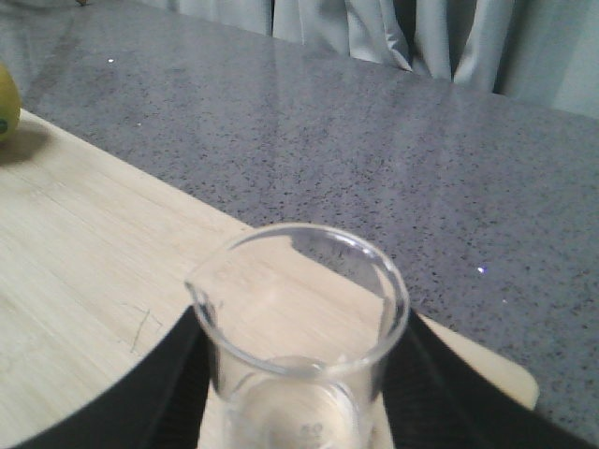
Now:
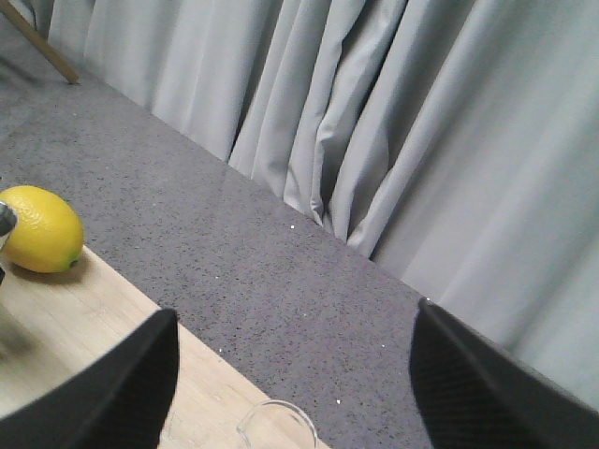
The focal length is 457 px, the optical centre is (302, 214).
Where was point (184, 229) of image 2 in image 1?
[208, 100]
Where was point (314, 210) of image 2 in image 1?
[394, 48]
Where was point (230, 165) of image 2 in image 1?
[275, 36]
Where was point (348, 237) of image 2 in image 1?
[453, 71]
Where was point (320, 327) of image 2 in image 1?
[427, 176]
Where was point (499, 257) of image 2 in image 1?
out of view
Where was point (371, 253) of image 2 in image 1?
[494, 83]
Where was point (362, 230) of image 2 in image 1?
[472, 51]
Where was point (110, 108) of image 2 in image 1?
[125, 14]
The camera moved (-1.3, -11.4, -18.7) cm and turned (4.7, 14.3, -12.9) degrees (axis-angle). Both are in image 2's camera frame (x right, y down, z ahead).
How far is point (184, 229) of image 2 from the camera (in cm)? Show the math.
Same point in image 1: (208, 100)
Lens distortion: small
Corrected for the turn = (208, 100) rotated by (-4.7, -14.3, 12.9) degrees = (111, 99)
Parallax in y = 99 - 229 = -130 px
Pixels from centre = 99 - 214 = -115 px
Depth = (focal length * move down - pixels from centre * move ahead) / parallax = (457 * (-11.4) - (-115) * (-18.7)) / (-130) = (-5209.8 - 2150.5) / (-130) = -7360.3 / (-130) = 56.6 cm
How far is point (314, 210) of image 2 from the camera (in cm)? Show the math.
Same point in image 1: (394, 48)
Lens distortion: small
Corrected for the turn = (394, 48) rotated by (-4.7, -14.3, 12.9) degrees = (308, 104)
Parallax in y = 104 - 210 = -106 px
Pixels from centre = 104 - 214 = -110 px
Depth = (focal length * move down - pixels from centre * move ahead) / parallax = (457 * (-11.4) - (-110) * (-18.7)) / (-106) = (-5209.8 - 2057) / (-106) = -7266.8 / (-106) = 68.6 cm
